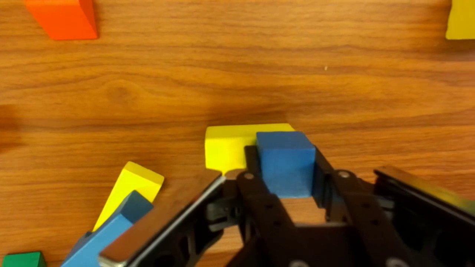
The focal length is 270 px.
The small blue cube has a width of 1.1 inches.
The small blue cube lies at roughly 5.6 inches from the camera.
